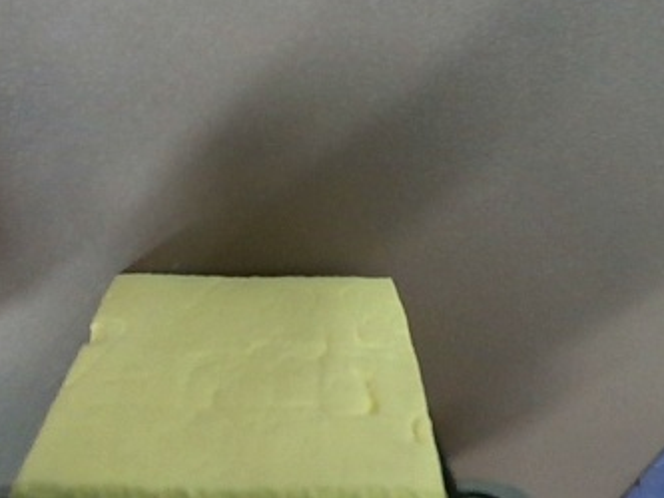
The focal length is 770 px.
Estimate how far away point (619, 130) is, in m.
0.154
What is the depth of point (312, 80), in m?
0.149
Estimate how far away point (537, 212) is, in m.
0.159
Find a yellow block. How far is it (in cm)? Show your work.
Pixel: (232, 467)
Edges: (32, 451), (435, 451)
Size in pixels = 435 - 32 = 403 px
True size: about 5.8 cm
Depth = focal length * true size / size in pixels = 770 * 5.8 / 403 = 11.1 cm
